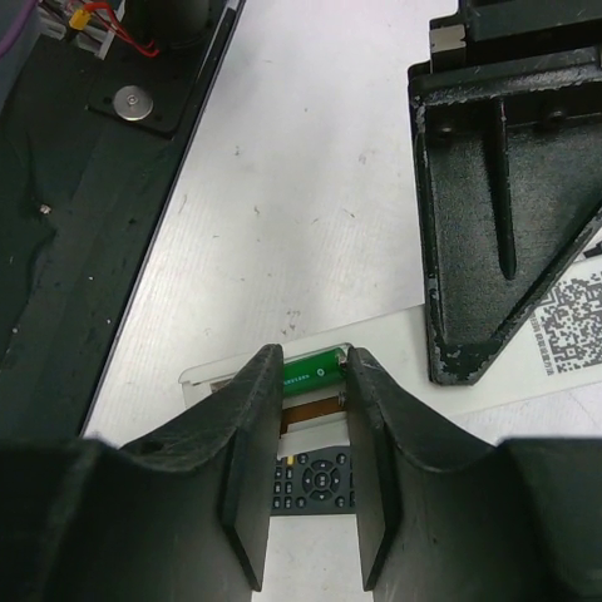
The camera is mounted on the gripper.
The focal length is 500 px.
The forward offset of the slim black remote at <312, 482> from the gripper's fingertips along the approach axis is 4.3 cm.
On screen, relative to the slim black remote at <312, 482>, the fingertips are higher.
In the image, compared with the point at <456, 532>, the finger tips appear higher.
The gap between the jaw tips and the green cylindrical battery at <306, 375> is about 0.7 cm.
